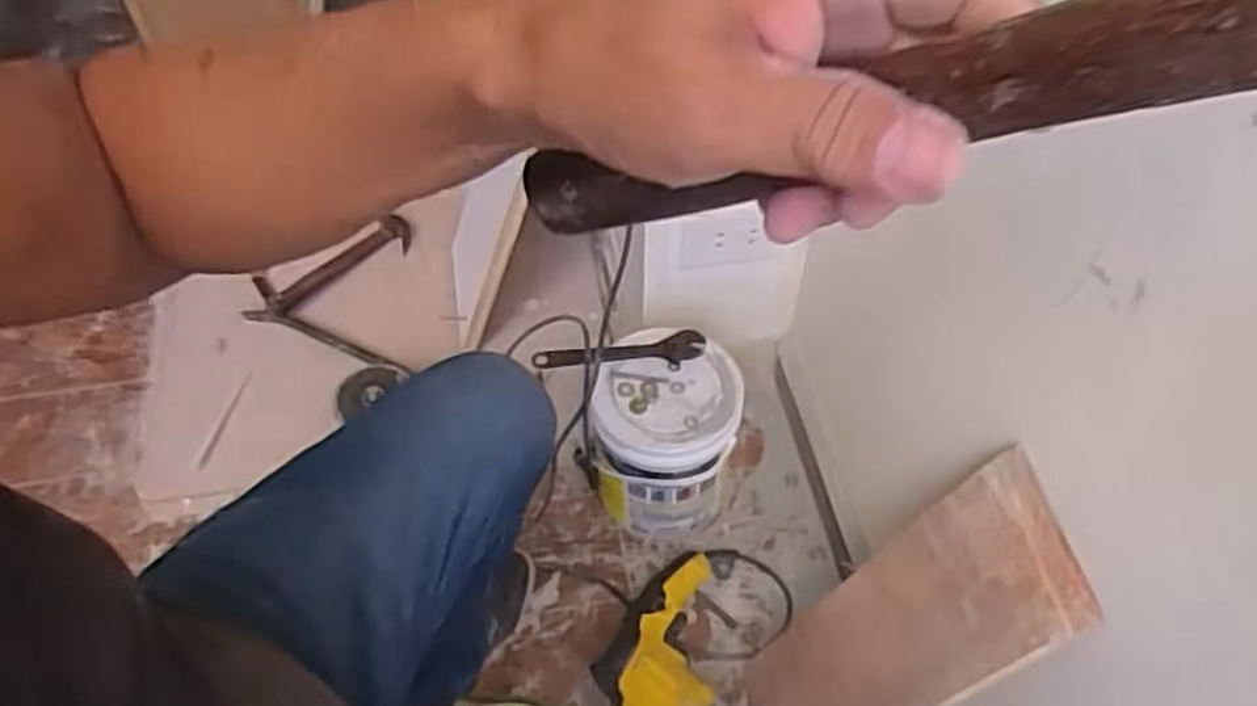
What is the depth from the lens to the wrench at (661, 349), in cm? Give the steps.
Opposite edges: (533, 367), (706, 340)
Actual span across the line of sight ~ 19.8 cm
Span in the image = sqrt((706 - 533)**2 + (367 - 340)**2) = 175 px
Focal length ~ 920 px
Distance = focal length * actual span / span in the image = 920 * 19.8 / 175 = 104.1 cm
